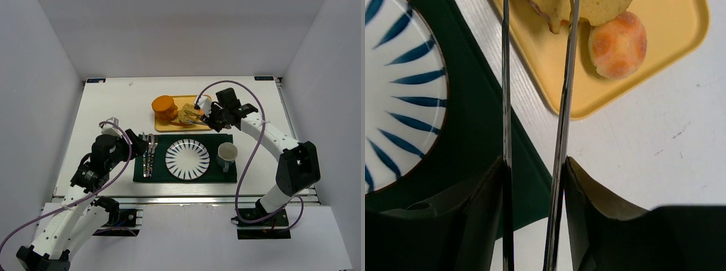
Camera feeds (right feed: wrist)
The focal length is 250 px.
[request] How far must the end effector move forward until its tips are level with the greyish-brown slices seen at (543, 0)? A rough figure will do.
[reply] 130 mm.
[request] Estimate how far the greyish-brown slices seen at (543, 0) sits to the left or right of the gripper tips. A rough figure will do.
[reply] Right: 4 mm.
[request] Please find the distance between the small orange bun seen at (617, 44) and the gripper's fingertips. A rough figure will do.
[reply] 156 mm.
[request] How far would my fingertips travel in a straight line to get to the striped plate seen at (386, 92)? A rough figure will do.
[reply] 159 mm.
